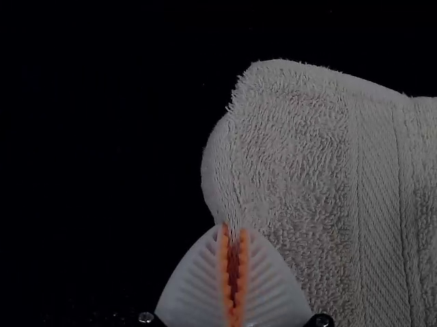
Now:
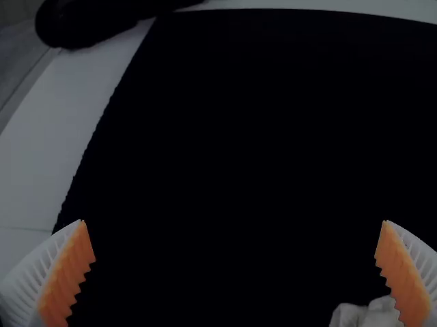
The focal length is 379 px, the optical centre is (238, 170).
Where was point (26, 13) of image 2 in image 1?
out of view
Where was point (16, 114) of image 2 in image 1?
out of view
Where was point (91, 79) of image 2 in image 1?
out of view
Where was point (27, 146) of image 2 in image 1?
out of view
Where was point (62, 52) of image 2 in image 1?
out of view
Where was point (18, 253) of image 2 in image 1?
out of view
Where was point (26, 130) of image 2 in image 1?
out of view
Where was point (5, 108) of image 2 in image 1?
out of view
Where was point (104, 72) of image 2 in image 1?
out of view
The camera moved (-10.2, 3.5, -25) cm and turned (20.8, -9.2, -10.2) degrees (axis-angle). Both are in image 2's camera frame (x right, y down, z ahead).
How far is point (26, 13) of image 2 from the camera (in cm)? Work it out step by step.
Match in image 1: out of view, so can't triangulate
Depth by eye ~ 328.8 cm
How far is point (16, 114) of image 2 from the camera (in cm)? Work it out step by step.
Match in image 1: out of view, so can't triangulate
Depth by eye ~ 53.3 cm
